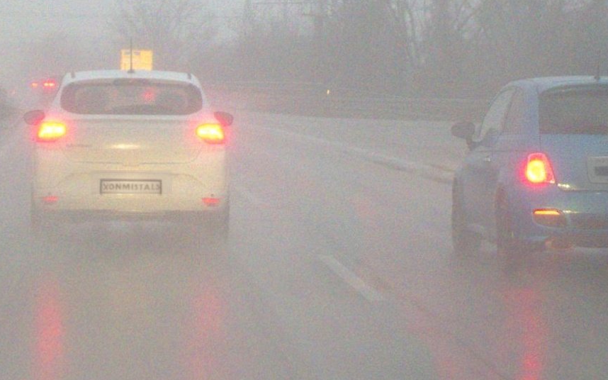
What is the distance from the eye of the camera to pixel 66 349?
19570mm

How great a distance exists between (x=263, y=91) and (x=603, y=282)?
379cm

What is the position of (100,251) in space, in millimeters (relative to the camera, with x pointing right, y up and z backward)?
(-1638, -491, -19593)

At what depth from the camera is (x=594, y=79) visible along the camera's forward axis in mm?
17134

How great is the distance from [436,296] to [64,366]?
3.84 metres

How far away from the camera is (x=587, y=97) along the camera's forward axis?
56.4 feet

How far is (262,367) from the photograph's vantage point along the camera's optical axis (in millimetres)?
19712

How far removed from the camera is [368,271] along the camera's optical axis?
17.2 m

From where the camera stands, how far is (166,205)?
19542 mm

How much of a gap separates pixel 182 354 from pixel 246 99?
2.11 metres

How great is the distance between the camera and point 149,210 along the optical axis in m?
19.6

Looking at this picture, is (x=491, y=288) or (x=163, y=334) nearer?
(x=491, y=288)

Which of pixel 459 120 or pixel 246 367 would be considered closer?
pixel 459 120

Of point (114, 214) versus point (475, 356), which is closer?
point (475, 356)

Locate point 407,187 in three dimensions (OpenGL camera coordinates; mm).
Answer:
(732, 17, -17185)

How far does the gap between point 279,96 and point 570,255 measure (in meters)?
3.37

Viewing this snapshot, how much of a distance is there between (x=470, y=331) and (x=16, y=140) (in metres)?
4.38

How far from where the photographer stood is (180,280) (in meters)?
19.7

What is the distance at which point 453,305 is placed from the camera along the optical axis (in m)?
17.2

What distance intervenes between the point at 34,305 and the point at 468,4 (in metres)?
4.62

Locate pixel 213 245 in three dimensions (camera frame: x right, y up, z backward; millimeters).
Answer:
(-732, -446, -19661)
